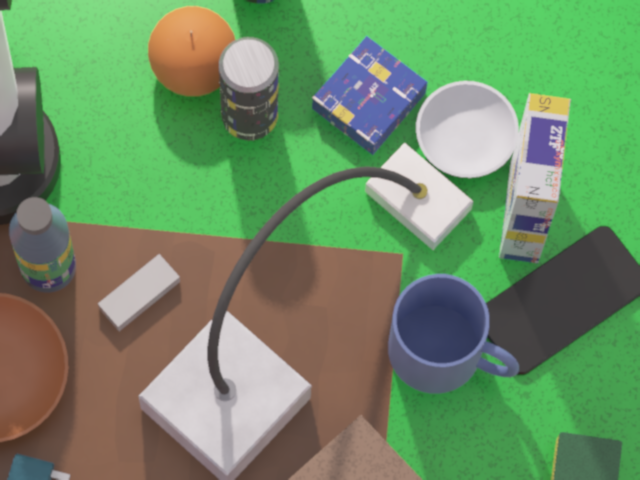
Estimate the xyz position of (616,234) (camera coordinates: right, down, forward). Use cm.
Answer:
(27.5, -0.5, 245.9)

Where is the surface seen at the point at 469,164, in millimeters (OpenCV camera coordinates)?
(139, -70, 2472)

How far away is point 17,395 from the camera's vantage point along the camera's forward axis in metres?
2.397

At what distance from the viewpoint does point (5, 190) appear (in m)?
2.423

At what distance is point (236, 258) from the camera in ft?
8.020

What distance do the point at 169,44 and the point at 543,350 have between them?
0.441m

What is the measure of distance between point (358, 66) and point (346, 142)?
0.072 meters

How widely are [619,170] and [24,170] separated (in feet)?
1.824

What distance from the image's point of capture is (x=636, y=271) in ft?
8.005

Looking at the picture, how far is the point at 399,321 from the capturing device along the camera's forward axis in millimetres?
2418

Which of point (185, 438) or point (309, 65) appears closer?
point (185, 438)

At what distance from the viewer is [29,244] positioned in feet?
7.602

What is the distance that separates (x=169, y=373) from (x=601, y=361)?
39.5 centimetres

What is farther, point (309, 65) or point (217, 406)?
point (309, 65)

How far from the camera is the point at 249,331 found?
2374mm

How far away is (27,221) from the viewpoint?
7.517 feet
